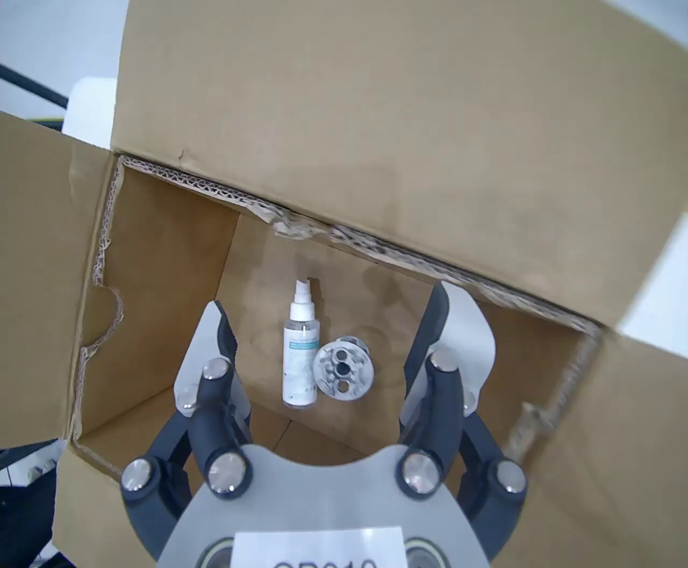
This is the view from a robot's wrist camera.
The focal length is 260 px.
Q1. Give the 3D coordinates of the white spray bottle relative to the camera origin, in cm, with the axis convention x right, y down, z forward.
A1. (-3.5, 4.9, 27.0)

